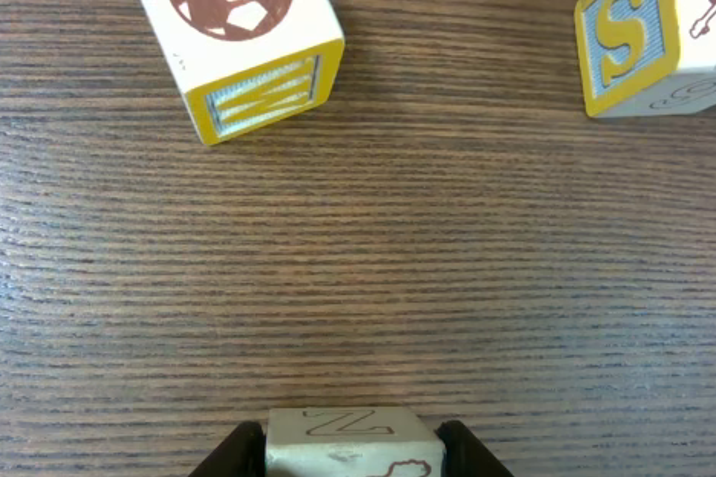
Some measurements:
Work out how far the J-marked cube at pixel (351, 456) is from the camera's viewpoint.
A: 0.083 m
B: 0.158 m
A
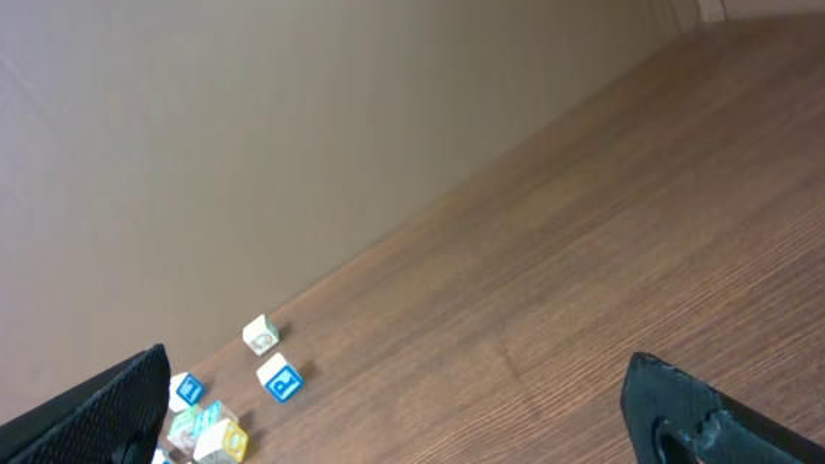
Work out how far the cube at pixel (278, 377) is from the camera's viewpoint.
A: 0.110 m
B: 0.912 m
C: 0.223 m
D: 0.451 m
D
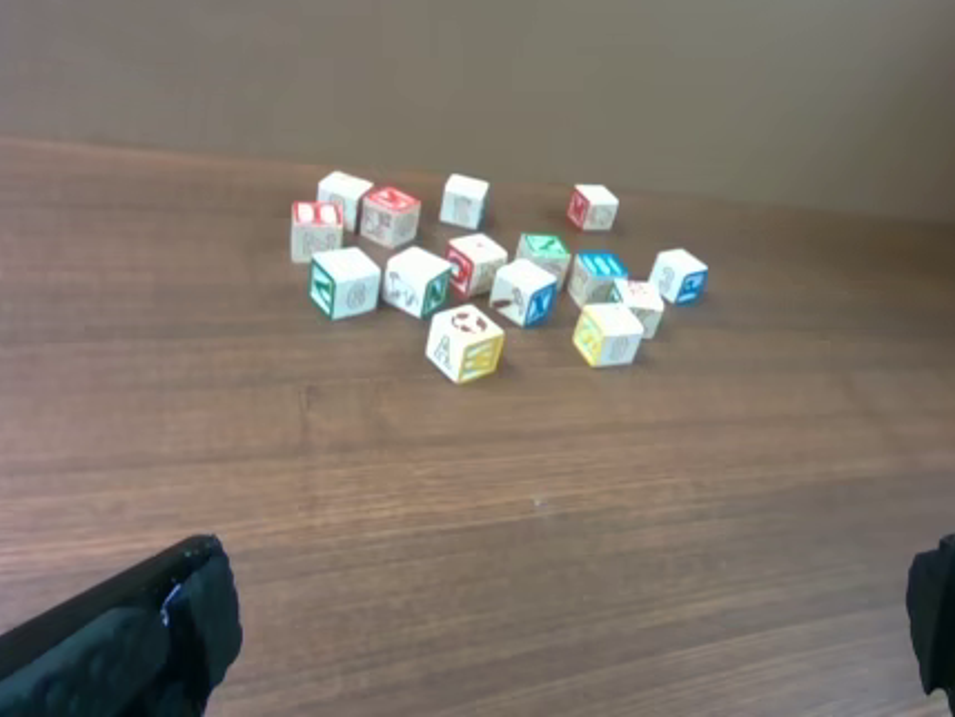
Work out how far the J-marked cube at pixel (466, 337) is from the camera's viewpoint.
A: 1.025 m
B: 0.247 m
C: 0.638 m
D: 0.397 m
D
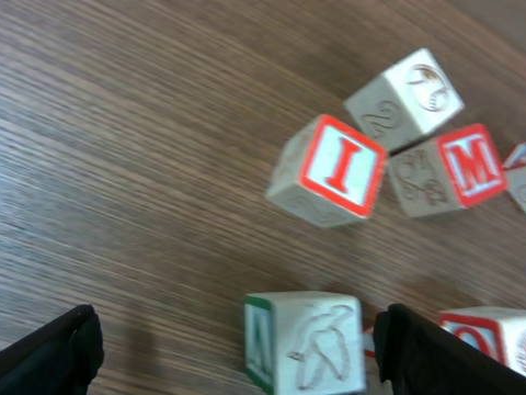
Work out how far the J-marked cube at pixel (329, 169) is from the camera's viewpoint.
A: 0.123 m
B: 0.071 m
A
